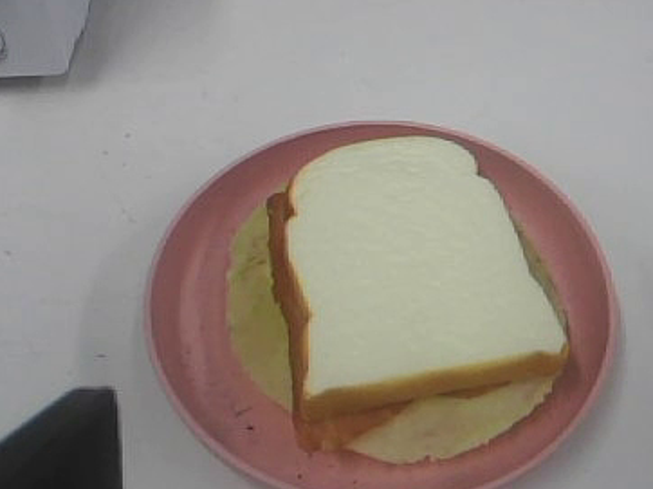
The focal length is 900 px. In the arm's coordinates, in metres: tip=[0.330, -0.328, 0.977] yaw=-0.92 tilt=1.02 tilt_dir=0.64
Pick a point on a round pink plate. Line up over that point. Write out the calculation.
Round pink plate: pixel (188, 343)
Spot straight below the gripper: below the image
Error right in the image ≈ -0.081 m
Error up in the image ≈ 0.150 m
Image right, in the arm's axes = (cos(yaw), sin(yaw)) = (cos(-0.92), sin(-0.92)) = (0.606, -0.796)
Image up, in the arm's axes = (-sin(yaw), cos(yaw)) = (0.796, 0.606)
Move = error right · image right + error up · image up = -0.081 · (0.606, -0.796) + 0.150 · (0.796, 0.606) = (0.070, 0.155) m
New position = tip + move = (0.330, -0.328) + (0.070, 0.155) = (0.400, -0.173) m
Length of the move = √(0.070² + 0.155²) = 0.170 m
Lined up before the move (within 0.02 m)? 0.170 ≥ 0.02, so no
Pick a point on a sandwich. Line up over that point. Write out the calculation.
Sandwich: pixel (408, 271)
Spot straight below the gripper: below the image
Error right in the image ≈ 0.014 m
Error up in the image ≈ 0.162 m
Image right, in the arm's axes = (cos(yaw), sin(yaw)) = (cos(-0.92), sin(-0.92)) = (0.606, -0.796)
Image up, in the arm's axes = (-sin(yaw), cos(yaw)) = (0.796, 0.606)
Move = error right · image right + error up · image up = 0.014 · (0.606, -0.796) + 0.162 · (0.796, 0.606) = (0.137, 0.087) m
New position = tip + move = (0.330, -0.328) + (0.137, 0.087) = (0.467, -0.241) m
Length of the move = √(0.137² + 0.087²) = 0.162 m
Lined up before the move (within 0.02 m)? 0.162 ≥ 0.02, so no
